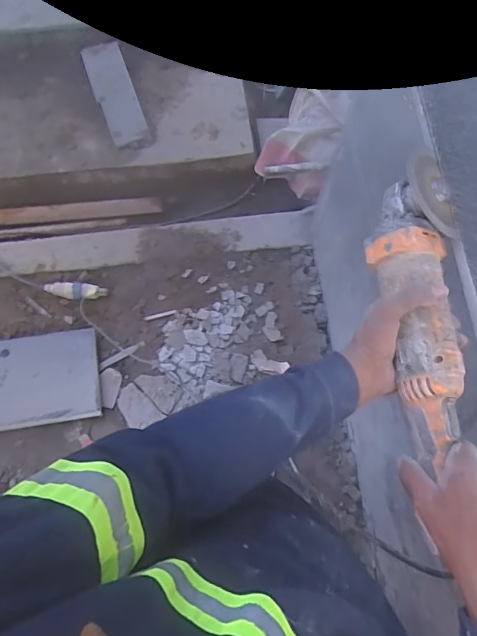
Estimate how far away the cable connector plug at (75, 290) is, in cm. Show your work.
Endpoints: (44, 290), (108, 290)
Real size ≈ 20.9 cm
Size in pixels = 108 − 44 = 64 px
Focal length ≈ 440 px
Depth = focal length × real size ÷ size in pixels = 440 × 20.9 ÷ 64 = 143.7 cm
